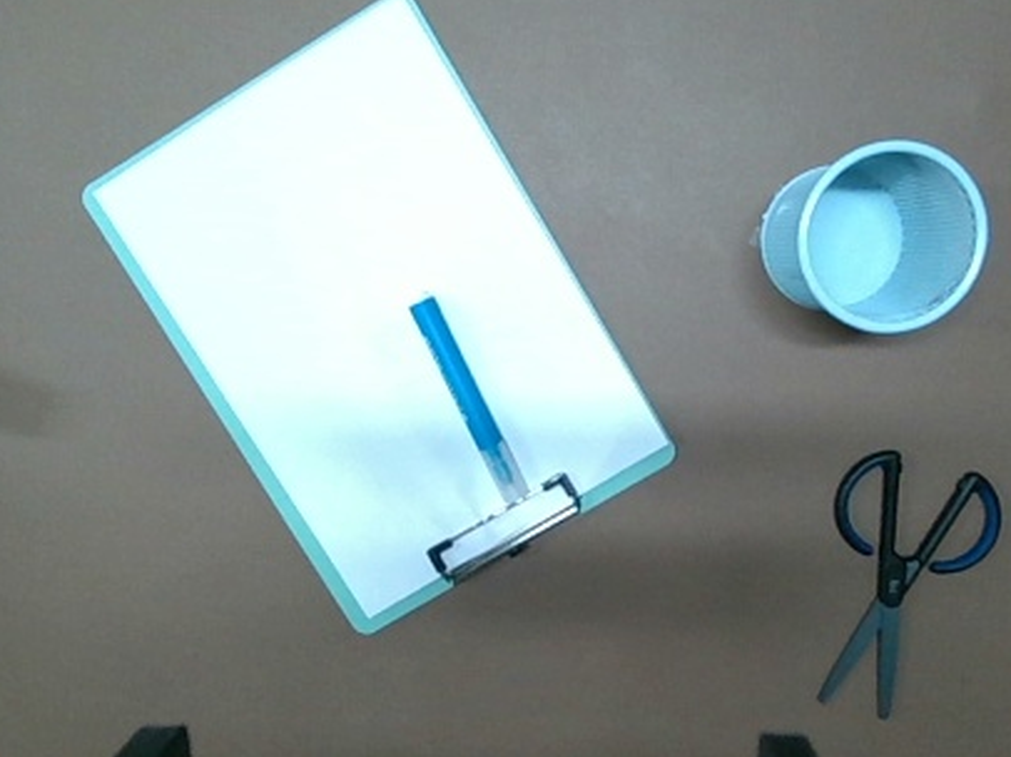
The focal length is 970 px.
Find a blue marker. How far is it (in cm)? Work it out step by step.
Location: (427, 315)
Endpoints: (421, 303), (519, 501)
Size in pixels = sqrt((519 - 421)^2 + (501 - 303)^2) = 221 px
True size: about 12.9 cm
Distance = focal length * true size / size in pixels = 970 * 12.9 / 221 = 56.6 cm
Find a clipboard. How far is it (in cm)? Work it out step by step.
Location: (344, 190)
Endpoints: (242, 91), (496, 514)
Size in pixels = sqrt((496 - 242)^2 + (514 - 91)^2) = 493 px
True size: about 28.3 cm
Distance = focal length * true size / size in pixels = 970 * 28.3 / 493 = 55.7 cm
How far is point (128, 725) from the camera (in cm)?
59.8
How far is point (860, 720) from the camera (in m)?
0.59
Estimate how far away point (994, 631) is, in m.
0.58
